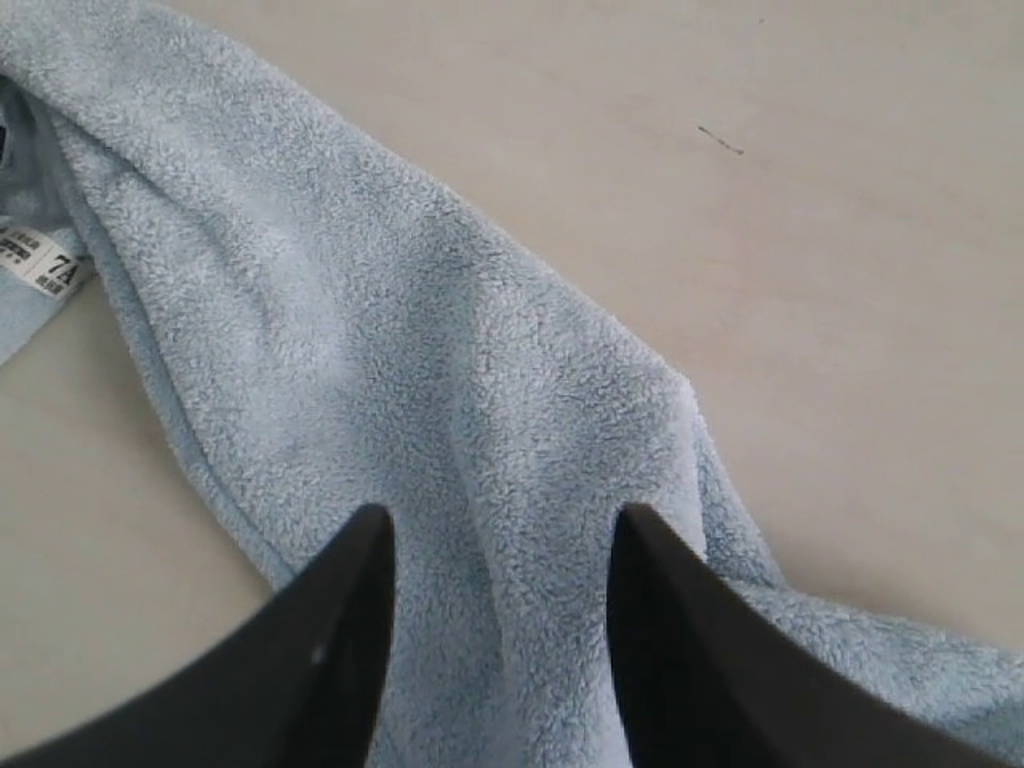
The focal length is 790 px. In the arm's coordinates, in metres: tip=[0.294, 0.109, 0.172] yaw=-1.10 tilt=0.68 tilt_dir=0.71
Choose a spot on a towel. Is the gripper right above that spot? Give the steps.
Towel: at (400, 384)
Where the gripper would land: (590, 581)
Error right in the image ≈ -0.067 m
Error up in the image ≈ 0.069 m
Image right, in the arm's axes = (cos(yaw), sin(yaw)) = (cos(-1.10), sin(-1.10)) = (0.454, -0.891)
Image up, in the arm's axes = (-sin(yaw), cos(yaw)) = (0.891, 0.454)
Move = error right * image right + error up * image up = -0.067 * (0.454, -0.891) + 0.069 * (0.891, 0.454) = (0.031, 0.091) m
Target = tip + move = (0.294, 0.109) + (0.031, 0.091) = (0.325, 0.200) m
Length of the move = sqrt(0.031^2 + 0.091^2) = 0.096 m
Lined up (within 0.02 m)? 0.096 >= 0.02, so no
